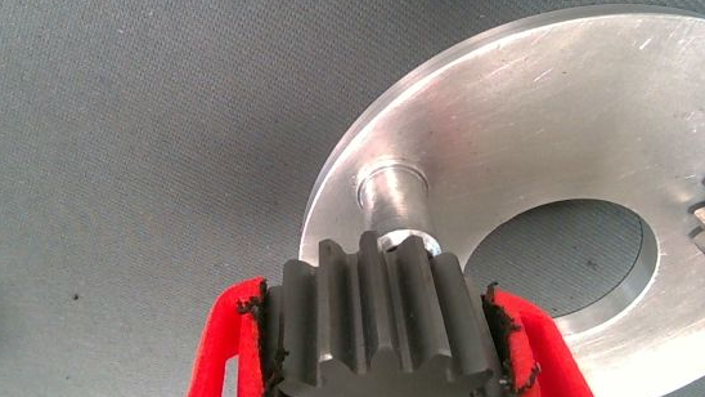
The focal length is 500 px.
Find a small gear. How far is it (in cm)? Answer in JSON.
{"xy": [380, 339], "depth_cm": 7.2}
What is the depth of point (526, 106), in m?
0.108
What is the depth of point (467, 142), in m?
0.113
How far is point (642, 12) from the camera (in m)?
0.099
